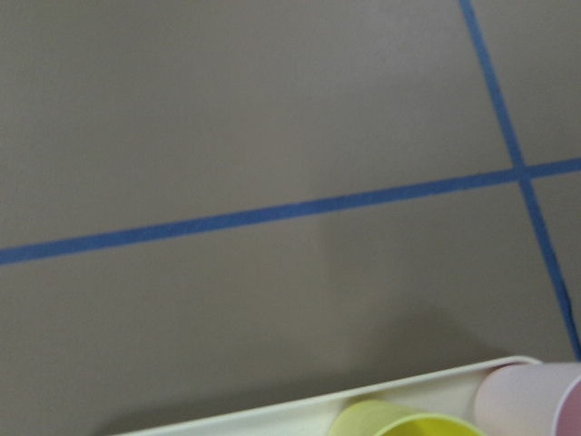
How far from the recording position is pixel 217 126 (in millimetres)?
271

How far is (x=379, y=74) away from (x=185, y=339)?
0.709ft

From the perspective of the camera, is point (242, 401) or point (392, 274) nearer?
point (242, 401)

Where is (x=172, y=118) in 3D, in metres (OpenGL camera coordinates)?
(-0.075, 0.065, -0.267)

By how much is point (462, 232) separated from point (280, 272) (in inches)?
4.96

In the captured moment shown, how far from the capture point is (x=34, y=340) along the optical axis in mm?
236

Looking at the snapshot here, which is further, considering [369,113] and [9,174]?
[369,113]

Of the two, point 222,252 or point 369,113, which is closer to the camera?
point 222,252

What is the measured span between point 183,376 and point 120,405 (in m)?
0.038

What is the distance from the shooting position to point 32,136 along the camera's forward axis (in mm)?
253

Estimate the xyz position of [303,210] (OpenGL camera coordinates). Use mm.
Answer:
(8, 7, -272)

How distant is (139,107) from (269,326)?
0.159 metres

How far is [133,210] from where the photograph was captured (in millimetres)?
256

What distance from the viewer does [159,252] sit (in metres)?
0.254

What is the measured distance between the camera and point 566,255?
294 millimetres

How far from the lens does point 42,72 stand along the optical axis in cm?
26.1

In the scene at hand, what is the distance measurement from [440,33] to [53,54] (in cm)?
26.3

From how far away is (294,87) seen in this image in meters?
0.282

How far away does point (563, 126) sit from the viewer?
1.009 feet

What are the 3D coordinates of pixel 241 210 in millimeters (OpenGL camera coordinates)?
(-32, 6, -267)

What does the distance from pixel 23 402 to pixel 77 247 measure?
8.9cm
